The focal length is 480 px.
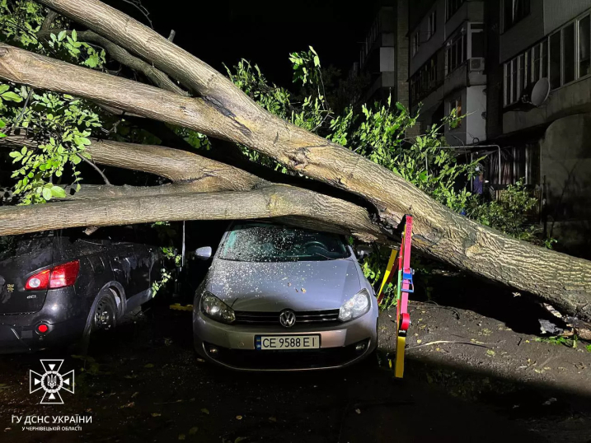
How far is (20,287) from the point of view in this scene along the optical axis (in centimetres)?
477

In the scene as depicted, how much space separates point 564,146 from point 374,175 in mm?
12140

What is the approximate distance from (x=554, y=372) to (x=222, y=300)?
329 cm

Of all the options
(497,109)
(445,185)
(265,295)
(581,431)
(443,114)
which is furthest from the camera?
(443,114)

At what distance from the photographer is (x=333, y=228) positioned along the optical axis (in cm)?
550

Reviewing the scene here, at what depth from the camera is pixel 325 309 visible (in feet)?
14.8

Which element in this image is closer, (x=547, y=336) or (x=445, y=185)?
(x=547, y=336)

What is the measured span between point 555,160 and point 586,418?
1274 cm

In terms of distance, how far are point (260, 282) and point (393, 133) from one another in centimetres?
320

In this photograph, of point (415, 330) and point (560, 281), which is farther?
point (415, 330)

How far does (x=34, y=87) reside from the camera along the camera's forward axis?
13.0 feet

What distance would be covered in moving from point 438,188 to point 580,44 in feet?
33.9

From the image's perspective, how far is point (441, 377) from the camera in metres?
4.71

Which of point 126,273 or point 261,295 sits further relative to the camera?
point 126,273

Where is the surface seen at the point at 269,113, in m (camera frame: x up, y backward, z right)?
(1.02, -4.50, -0.25)

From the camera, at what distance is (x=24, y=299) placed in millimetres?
4772

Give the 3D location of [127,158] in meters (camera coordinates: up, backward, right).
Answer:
(0.67, -5.07, -1.78)

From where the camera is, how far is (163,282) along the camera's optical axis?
7650 mm

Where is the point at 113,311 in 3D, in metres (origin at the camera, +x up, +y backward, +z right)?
(-1.11, -5.90, -2.24)

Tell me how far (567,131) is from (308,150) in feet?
41.4

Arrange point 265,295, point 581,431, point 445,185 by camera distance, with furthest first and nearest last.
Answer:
point 445,185
point 265,295
point 581,431

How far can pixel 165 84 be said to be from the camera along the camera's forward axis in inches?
216

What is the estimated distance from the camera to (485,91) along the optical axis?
21289 mm
